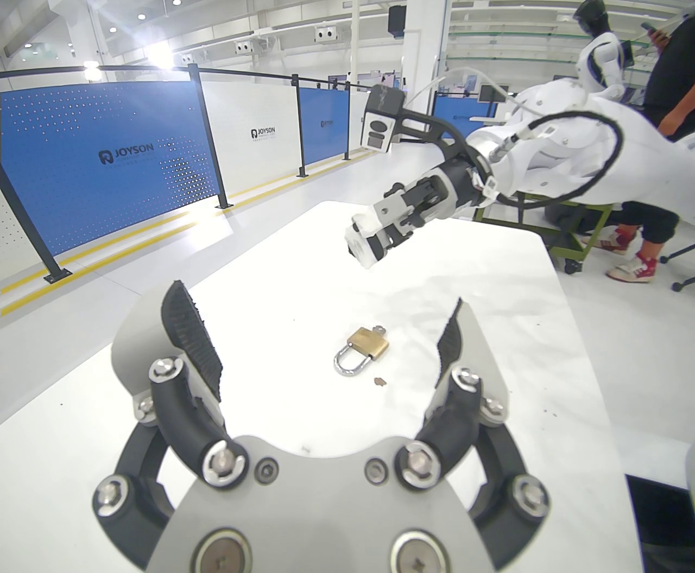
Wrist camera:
Q: How much jaw opening does the padlock at column 370, row 343 require (mm)? Format: JSON
A: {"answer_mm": 40}
